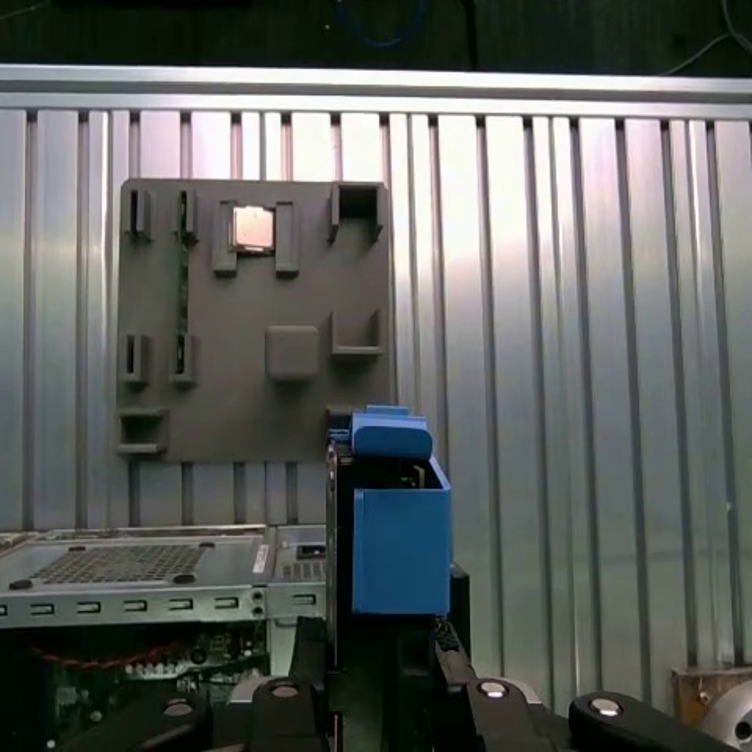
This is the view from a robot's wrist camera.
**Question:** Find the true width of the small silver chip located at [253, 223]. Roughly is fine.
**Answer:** Approximately 3cm

